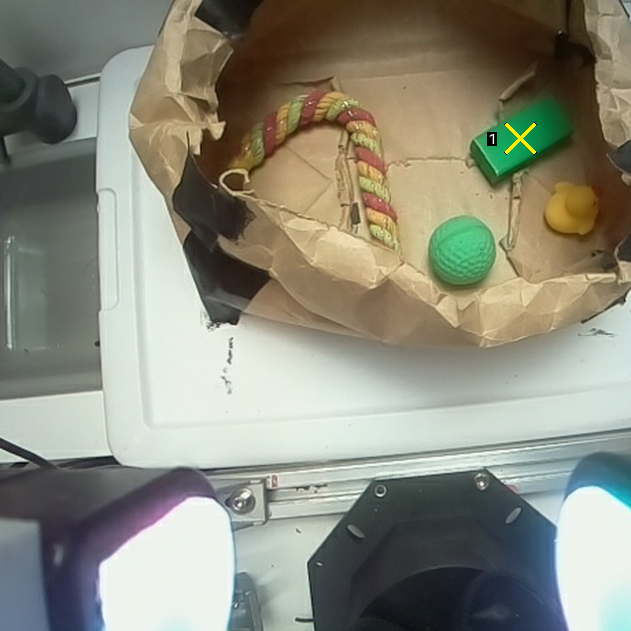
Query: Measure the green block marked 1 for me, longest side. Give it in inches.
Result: 2.6 inches
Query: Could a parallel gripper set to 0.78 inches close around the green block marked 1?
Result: no
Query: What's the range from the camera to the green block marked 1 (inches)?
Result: 11.2 inches
